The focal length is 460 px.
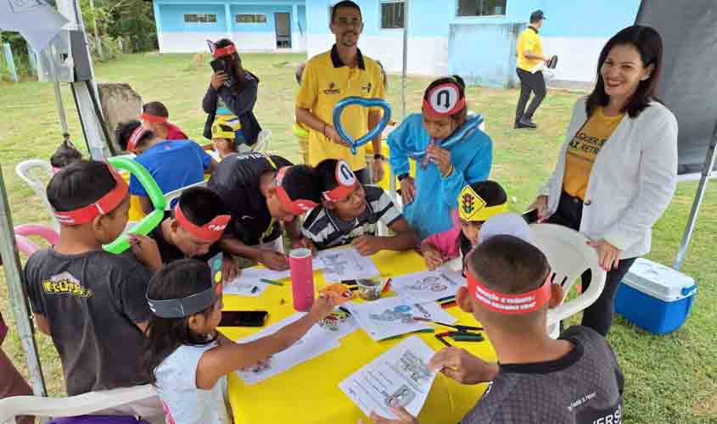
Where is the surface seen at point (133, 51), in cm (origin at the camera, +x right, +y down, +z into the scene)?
(-1381, -988, 2845)

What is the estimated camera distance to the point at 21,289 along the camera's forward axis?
60.8 inches

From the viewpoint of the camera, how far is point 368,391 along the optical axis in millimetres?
1416

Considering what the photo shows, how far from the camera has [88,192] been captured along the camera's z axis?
1.58 m

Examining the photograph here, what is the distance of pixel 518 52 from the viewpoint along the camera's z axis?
805 cm

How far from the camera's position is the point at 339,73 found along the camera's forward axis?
10.9ft

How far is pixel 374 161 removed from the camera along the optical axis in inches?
149

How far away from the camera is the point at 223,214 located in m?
1.95

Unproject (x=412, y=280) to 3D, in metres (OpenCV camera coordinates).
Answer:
(0.25, 0.31, 2.10)

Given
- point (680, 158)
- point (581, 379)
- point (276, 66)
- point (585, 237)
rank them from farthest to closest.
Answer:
point (276, 66), point (680, 158), point (585, 237), point (581, 379)

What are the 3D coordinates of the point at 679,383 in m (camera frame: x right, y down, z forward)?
(1.82, 0.97, 2.63)

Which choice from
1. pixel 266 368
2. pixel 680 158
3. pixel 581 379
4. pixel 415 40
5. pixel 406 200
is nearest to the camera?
pixel 581 379

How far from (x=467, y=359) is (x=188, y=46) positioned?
2817 cm

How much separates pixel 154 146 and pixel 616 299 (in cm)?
344

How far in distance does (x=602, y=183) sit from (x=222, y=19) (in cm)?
2687

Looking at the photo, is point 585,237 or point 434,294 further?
point 585,237

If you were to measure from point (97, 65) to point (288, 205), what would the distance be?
72.6 ft

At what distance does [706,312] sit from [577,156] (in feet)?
6.06

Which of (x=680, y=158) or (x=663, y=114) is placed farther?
(x=680, y=158)

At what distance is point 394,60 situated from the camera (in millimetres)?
14547

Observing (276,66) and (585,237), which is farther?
(276,66)

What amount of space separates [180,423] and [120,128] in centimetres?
310

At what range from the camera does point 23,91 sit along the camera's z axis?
46.2 feet
